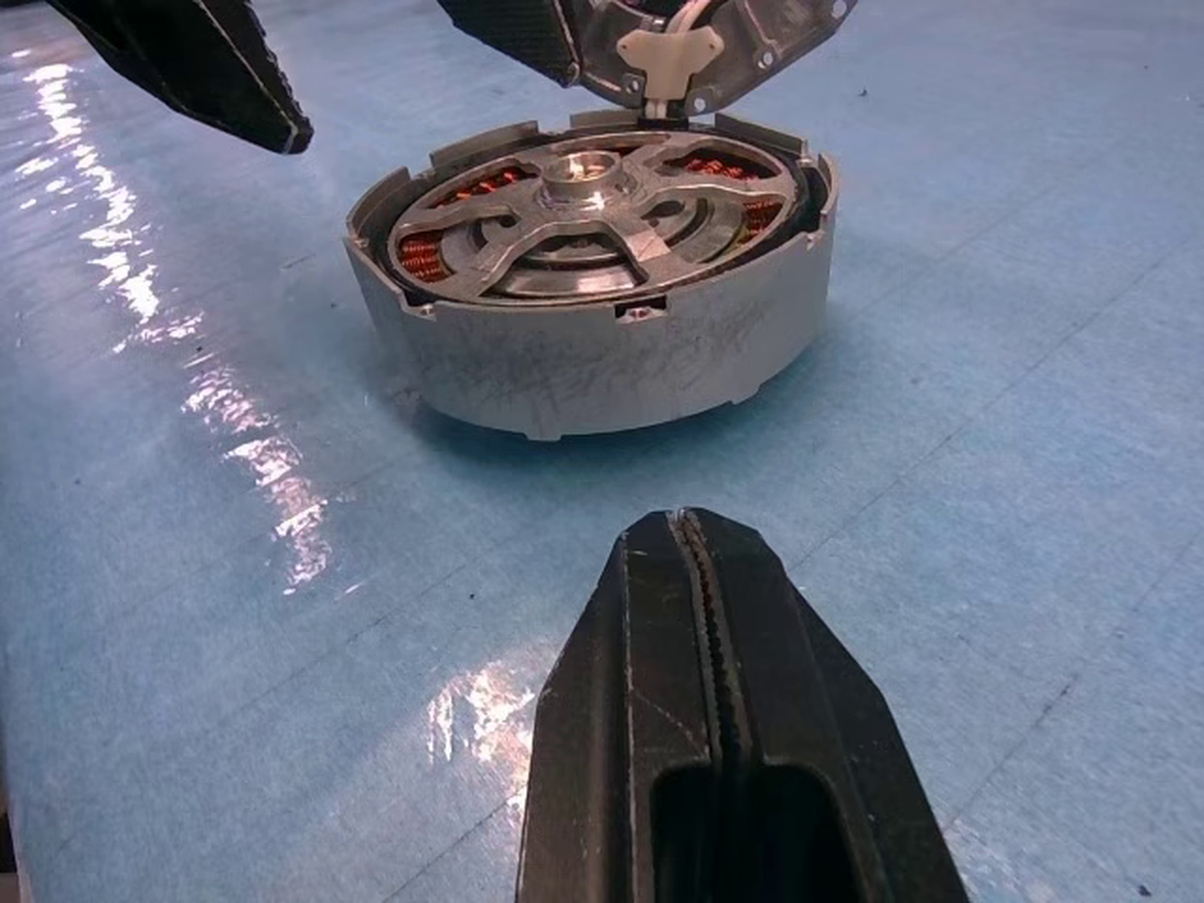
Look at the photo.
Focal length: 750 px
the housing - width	92 mm.
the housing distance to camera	131 mm.
